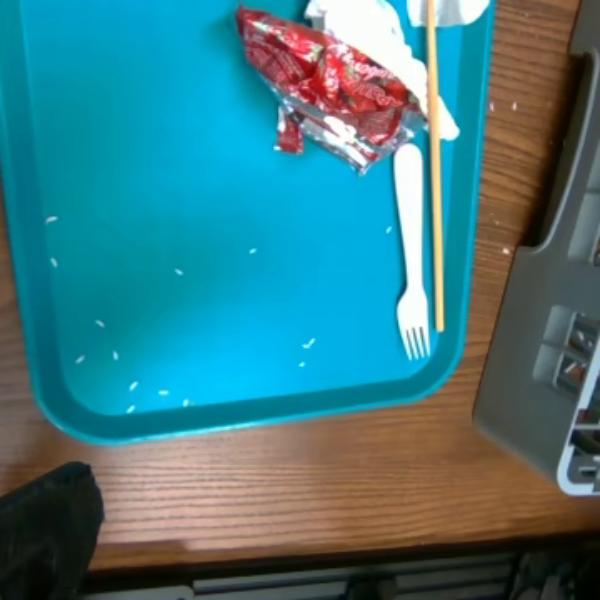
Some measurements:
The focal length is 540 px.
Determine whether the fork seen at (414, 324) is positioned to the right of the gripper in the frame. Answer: Yes.
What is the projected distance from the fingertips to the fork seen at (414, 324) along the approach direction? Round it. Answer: 30 cm.
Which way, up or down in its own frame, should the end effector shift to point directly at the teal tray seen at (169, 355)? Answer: Down.
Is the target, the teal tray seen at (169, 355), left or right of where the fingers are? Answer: Left.
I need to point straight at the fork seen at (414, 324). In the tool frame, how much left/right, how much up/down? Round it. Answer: Right: 4 cm and down: 13 cm.
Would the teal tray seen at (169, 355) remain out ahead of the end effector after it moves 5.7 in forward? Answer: Yes.
